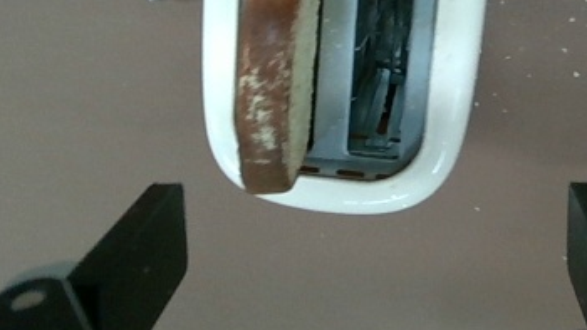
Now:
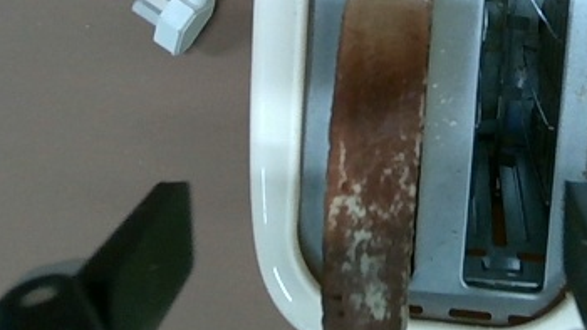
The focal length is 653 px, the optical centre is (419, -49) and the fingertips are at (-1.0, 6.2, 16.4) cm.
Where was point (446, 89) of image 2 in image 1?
[334, 23]
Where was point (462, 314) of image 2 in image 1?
[345, 173]
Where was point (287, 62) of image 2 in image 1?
[227, 5]
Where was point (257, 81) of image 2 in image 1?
[206, 15]
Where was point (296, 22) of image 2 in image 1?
out of view
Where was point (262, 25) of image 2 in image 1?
out of view
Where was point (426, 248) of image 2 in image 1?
[321, 129]
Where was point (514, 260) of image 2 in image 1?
[387, 142]
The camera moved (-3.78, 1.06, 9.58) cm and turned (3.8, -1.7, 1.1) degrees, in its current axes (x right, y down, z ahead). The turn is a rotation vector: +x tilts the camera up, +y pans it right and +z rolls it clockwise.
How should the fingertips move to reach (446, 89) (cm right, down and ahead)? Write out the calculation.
Match in image 1: (334, 23)
Lens distortion: small
With the camera's turn undone = (334, 23) rotated by (-3.8, 1.7, -1.1) degrees = (355, 68)
Disparity in x = 355 - 446 = -91 px
Pixels from centre = 355 - 419 = -64 px
Depth = (focal length * move right - pixels from centre * move ahead) / disparity = (653 * (-3.78) - (-64) * 9.58) / (-91) = (-2468.34 - (-613.12)) / (-91) = -1855.22 / (-91) = 20.4 cm
Right of the camera = (x - centre x) * depth / focal length = (446 - 419) * 20.4 / 653 = 0.8 cm
Down from the camera = (y - centre y) * depth / focal length = (89 - (-49)) * 20.4 / 653 = 4.3 cm
Offset = (right, down, depth) - fingertips = (0.8, 4.3, 20.4) - (-1.0, 6.2, 16.4) = (1.8, -1.9, 4.0) cm
Between the fingers? no
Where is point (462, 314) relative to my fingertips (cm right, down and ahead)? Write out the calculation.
Match in image 1: (345, 173)
Lens distortion: small
With the camera's turn undone = (345, 173) rotated by (-3.8, 1.7, -1.1) degrees = (368, 223)
Disparity in x = 368 - 462 = -94 px
Pixels from centre = 368 - 419 = -51 px
Depth = (focal length * move right - pixels from centre * move ahead) / disparity = (653 * (-3.78) - (-51) * 9.58) / (-94) = (-2468.34 - (-488.58)) / (-94) = -1979.76 / (-94) = 21.1 cm
Right of the camera: about 1.4 cm
Down from the camera: about 11.9 cm
Offset = (right, down, depth) - fingertips = (1.4, 11.9, 21.1) - (-1.0, 6.2, 16.4) = (2.4, 5.7, 4.7) cm
Between the fingers? no
